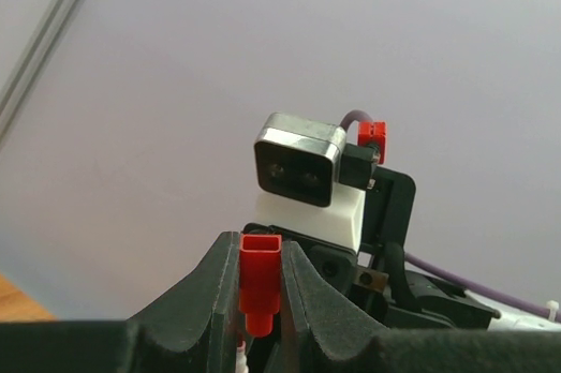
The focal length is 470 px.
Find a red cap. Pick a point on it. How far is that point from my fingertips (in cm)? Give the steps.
Where the fingertips would meet: pixel (260, 251), depth ≈ 14.9 cm
Red cap: pixel (259, 250), depth ≈ 13.7 cm
Ahead = object depth − fingertip depth = 13.7 − 14.9 = -1.2 cm
Right of the fingertips ≈ 0.0 cm
Down from the fingertips ≈ -0.2 cm
Straight-line distance = √(ahead² + right² + down²) = √((-1.2)² + 0.0² + (-0.2)²) = 1.2 cm
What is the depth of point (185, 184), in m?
0.72
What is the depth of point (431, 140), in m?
0.66
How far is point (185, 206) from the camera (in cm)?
72.4
